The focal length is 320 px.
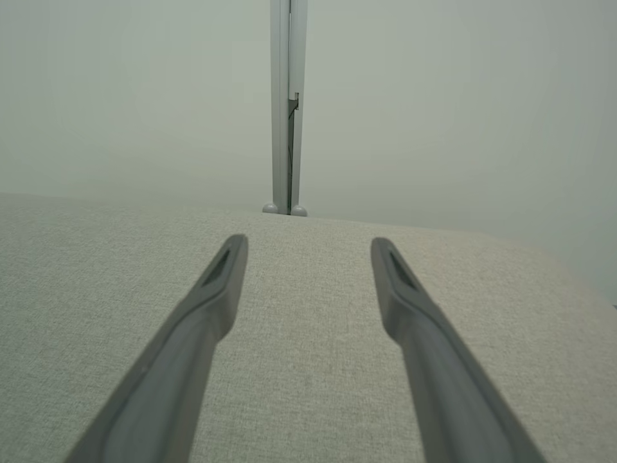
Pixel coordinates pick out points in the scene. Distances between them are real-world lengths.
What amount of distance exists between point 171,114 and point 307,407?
69.5 cm

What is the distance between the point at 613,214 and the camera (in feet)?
2.13

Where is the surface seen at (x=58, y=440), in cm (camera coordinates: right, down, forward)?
(-15.3, 12.8, 18.7)

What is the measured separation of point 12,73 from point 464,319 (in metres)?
1.04

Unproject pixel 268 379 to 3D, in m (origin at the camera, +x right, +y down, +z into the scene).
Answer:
(-0.029, 0.106, 0.227)

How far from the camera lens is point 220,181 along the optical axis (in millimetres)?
769

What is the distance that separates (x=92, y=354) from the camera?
23.7 centimetres

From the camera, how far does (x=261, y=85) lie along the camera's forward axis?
2.139 ft

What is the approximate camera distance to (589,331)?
0.962 feet

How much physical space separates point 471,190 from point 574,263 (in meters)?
0.32

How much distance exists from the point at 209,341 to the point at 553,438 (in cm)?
25.4

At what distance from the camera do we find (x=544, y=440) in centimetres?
20.1

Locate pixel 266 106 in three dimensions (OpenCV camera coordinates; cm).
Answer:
(-9.0, -26.8, 67.0)

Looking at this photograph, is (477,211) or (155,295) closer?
(155,295)

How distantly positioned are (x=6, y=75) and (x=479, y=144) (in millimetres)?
1083

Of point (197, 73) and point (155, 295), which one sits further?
point (197, 73)

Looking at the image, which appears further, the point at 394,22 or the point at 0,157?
the point at 0,157

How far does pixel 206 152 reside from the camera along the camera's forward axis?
0.74m

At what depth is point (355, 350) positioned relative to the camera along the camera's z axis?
25.2 centimetres

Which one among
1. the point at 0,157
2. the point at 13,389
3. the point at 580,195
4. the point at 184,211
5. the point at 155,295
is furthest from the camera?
the point at 0,157

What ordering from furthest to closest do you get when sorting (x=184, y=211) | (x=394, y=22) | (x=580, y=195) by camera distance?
(x=580, y=195), (x=394, y=22), (x=184, y=211)

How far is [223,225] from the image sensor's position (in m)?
0.43

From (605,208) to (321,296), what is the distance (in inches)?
28.50
